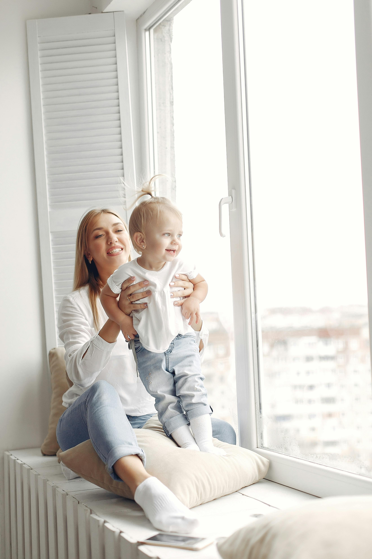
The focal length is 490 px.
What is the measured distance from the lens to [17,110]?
2.23 metres

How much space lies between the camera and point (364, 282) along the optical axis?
1.14 meters

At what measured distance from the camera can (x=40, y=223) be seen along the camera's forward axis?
221 cm

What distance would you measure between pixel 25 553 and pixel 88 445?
2.39ft

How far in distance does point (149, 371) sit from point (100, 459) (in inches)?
10.6

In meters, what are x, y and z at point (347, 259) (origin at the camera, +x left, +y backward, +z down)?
(-0.39, -1.19, -0.05)

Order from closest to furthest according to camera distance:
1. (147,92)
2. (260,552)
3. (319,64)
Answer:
(260,552)
(319,64)
(147,92)

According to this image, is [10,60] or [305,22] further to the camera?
[10,60]

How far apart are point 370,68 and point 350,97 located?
0.32ft

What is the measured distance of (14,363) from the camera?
218 cm

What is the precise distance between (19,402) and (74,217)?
2.81 feet

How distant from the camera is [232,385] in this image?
180cm

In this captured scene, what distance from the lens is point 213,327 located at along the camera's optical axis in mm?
1869

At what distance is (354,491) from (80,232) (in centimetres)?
123

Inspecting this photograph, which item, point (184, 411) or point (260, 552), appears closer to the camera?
point (260, 552)

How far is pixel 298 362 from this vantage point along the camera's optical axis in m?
1.37

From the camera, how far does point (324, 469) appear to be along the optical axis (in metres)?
1.26

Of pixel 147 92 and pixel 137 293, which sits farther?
pixel 147 92

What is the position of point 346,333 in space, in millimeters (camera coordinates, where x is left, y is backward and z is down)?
(-393, -1194, 132)

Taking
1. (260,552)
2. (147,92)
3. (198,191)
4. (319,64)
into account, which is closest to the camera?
(260,552)

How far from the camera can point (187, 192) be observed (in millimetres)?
2035

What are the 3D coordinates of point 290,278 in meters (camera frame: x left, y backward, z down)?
(-0.30, -1.40, 0.00)

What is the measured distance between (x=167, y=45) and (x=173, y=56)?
9 cm
